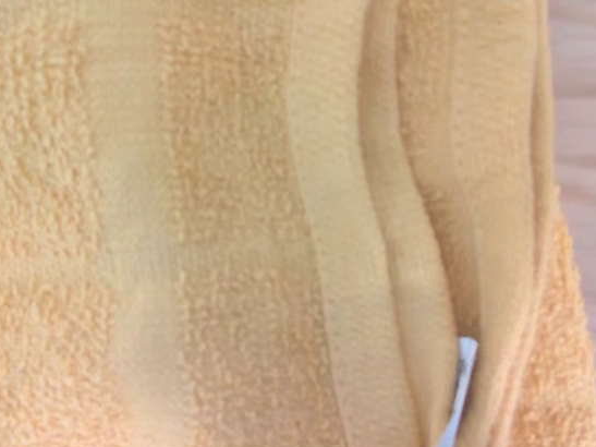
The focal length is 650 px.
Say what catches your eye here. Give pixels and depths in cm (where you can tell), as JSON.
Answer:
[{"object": "small white label", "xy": [459, 397]}, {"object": "towel", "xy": [214, 218], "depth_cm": 14.4}]

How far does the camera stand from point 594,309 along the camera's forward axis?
156 millimetres

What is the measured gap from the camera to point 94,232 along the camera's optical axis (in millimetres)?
145

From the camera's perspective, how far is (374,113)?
0.142 m

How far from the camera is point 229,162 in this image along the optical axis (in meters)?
0.144

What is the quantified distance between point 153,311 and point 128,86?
0.049m

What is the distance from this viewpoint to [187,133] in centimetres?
14.3

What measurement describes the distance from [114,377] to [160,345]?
0.046 ft

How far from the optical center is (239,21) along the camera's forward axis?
0.463 feet

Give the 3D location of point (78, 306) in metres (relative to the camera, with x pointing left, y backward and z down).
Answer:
(0.049, -0.148, 0.019)

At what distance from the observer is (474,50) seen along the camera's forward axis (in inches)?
5.50

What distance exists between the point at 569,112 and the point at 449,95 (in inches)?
1.21

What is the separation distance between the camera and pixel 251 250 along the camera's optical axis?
14.5 cm

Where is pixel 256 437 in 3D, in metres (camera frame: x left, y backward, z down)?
(0.009, -0.148, 0.048)

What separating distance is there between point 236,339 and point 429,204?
0.052 metres
